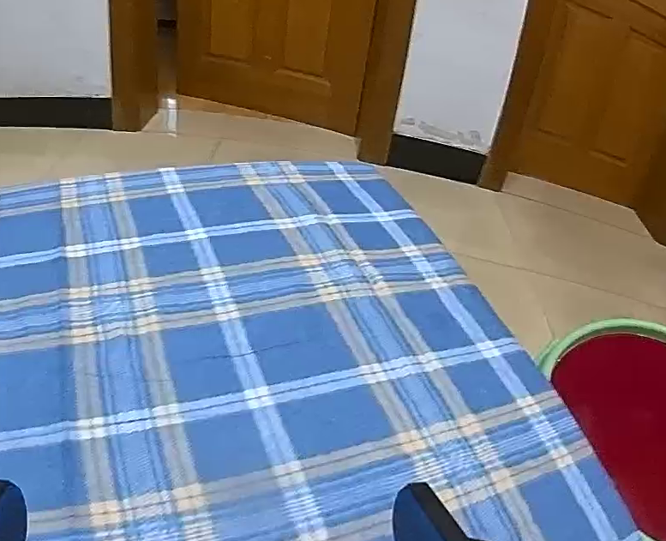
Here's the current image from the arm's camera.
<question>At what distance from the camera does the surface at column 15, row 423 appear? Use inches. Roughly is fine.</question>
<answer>Looks like 9 in.</answer>
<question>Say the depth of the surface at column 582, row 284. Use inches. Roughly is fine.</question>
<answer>Maybe 60 in.</answer>
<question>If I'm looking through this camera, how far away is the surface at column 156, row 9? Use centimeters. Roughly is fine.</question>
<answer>About 171 cm from the camera.</answer>
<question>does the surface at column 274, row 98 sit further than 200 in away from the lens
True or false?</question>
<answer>False.</answer>
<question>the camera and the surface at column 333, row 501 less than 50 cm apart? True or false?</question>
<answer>True.</answer>
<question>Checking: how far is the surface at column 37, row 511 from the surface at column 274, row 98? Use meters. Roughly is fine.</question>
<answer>approx 1.98 m</answer>
